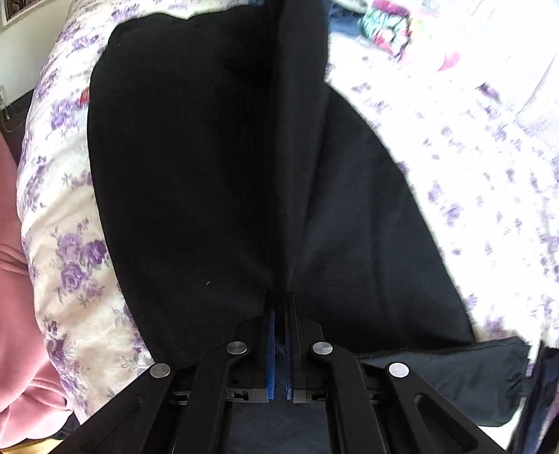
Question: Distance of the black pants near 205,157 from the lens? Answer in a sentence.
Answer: That's 150 millimetres.

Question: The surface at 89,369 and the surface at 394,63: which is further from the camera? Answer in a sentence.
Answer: The surface at 394,63 is the farther one.

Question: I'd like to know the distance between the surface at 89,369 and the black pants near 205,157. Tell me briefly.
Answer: About 159 millimetres, straight-line.

